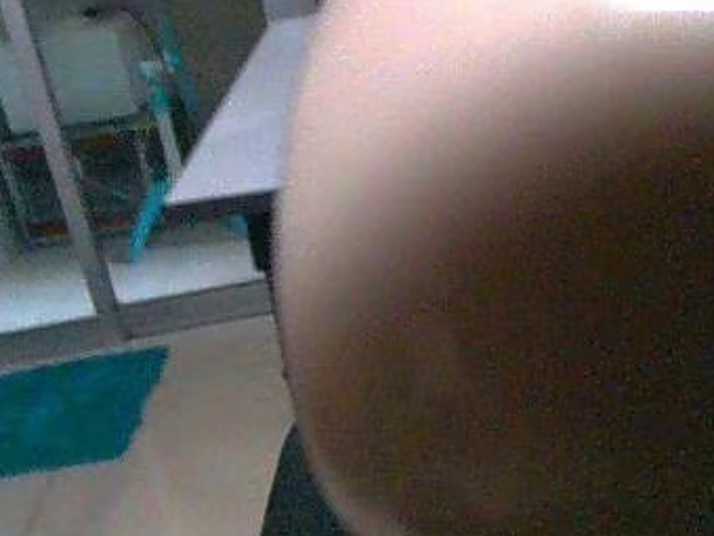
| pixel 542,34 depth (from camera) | 5.4 cm |
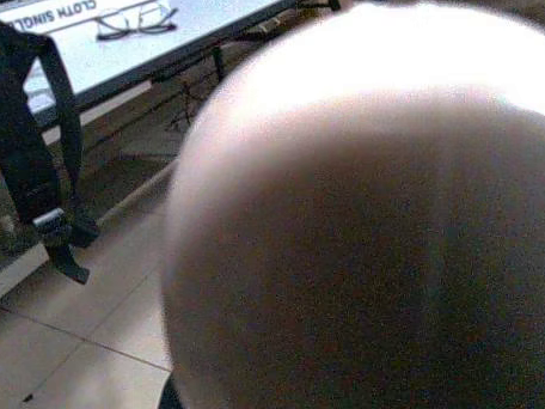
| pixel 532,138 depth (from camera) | 5.7 cm |
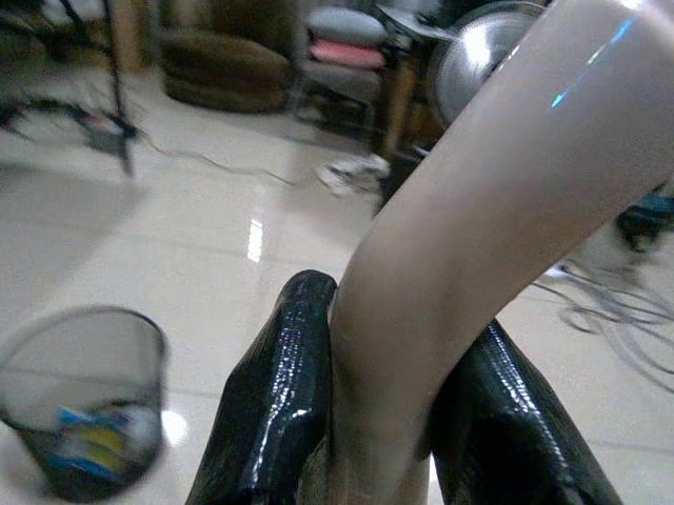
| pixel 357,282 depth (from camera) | 6.3 cm |
